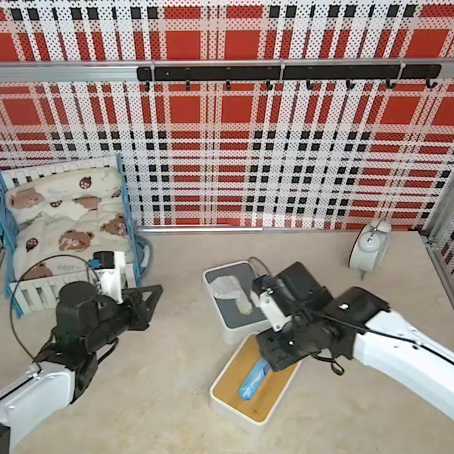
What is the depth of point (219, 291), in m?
1.010
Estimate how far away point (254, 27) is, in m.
0.870
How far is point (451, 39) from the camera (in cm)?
88.9
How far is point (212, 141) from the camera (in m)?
1.089
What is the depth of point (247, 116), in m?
1.029
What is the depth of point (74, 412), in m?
0.915
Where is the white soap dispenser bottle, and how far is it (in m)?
(370, 246), 1.047 m
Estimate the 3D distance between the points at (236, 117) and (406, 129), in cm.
39.1
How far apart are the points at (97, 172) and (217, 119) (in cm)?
30.9
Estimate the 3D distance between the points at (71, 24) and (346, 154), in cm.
67.3
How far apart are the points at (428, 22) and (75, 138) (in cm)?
77.3
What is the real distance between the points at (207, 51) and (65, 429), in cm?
79.5
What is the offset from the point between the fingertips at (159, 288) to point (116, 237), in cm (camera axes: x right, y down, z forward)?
-12.6, -11.6, 24.3
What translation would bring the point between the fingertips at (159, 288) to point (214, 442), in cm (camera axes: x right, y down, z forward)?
10.3, 30.0, 2.9
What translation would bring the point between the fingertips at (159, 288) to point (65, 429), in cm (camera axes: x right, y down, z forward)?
-18.8, 27.7, 3.9
